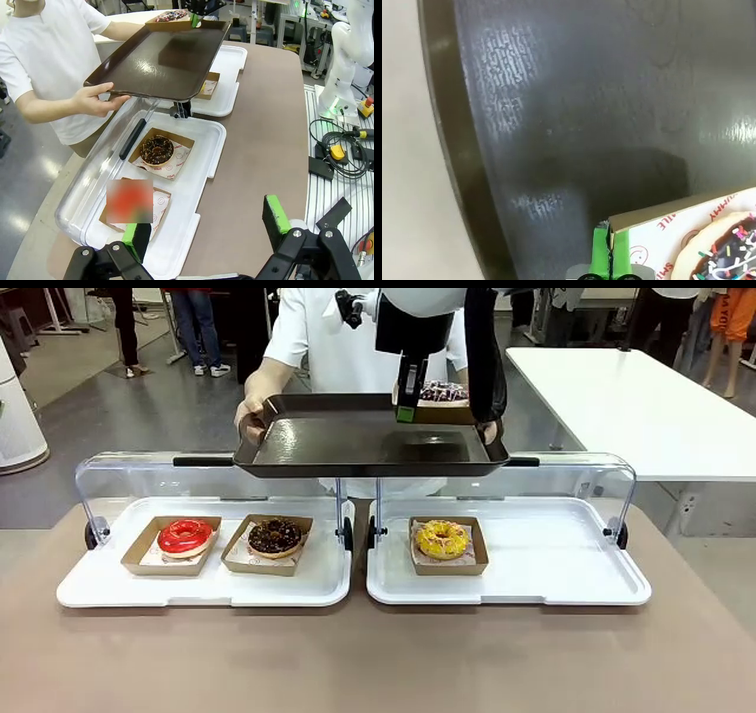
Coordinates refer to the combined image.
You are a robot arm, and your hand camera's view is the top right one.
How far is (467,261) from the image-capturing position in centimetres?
43.2

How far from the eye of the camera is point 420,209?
0.41m

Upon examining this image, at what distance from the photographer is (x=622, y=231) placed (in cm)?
12.6

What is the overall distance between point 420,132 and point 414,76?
3.09 inches

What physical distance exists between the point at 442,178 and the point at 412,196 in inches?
2.26

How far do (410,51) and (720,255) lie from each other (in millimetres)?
424

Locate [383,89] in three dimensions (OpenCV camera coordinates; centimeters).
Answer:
(-26.5, -7.6, 37.5)

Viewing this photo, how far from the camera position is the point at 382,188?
394 millimetres

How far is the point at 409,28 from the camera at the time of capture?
0.37 m

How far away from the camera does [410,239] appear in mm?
412

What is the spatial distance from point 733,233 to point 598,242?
0.08 metres

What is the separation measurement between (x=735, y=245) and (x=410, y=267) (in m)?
0.47

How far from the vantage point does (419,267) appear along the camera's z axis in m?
0.42

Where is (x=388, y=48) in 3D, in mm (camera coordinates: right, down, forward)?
(-257, -134, 366)

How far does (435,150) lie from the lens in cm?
40.1

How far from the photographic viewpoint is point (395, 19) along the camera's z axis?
0.36 metres

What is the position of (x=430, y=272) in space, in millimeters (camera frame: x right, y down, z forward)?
(-229, 208, 424)

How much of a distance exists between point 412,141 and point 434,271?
0.21 metres
